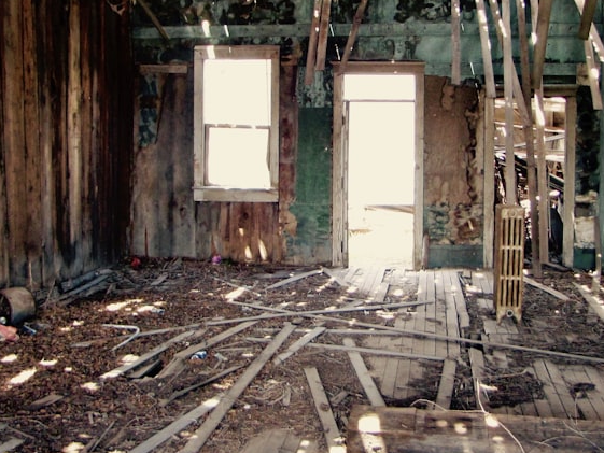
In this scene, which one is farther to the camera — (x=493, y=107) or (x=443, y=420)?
(x=493, y=107)

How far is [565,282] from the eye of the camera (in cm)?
681

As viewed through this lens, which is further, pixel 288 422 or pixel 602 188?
pixel 602 188

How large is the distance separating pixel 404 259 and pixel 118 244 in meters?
3.79

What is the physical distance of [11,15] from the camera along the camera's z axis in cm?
579

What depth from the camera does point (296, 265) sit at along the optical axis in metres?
7.91

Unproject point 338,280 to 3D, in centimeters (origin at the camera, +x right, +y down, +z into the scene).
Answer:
(42, 59, 718)

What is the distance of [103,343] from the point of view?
517cm

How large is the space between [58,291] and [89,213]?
1046 mm

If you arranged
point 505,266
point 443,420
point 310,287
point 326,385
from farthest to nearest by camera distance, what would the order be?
point 310,287 > point 505,266 > point 326,385 > point 443,420

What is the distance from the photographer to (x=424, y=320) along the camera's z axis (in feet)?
18.8

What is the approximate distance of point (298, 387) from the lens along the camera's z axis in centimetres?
427

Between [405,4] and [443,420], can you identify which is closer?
[443,420]

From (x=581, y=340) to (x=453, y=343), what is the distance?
1.02 meters

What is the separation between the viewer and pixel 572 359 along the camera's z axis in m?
4.63

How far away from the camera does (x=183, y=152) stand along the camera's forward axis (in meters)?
8.00

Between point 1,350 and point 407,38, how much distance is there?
5.26m

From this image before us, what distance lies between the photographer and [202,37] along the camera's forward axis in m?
7.80

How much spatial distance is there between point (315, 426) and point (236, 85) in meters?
5.15

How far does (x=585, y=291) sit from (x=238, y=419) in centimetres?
421

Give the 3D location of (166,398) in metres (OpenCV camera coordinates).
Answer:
(-0.83, 1.05, 4.12)

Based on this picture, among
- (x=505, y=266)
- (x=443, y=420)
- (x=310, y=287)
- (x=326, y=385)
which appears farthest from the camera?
(x=310, y=287)

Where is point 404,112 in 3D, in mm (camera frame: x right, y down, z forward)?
(2478, -2763, 14987)
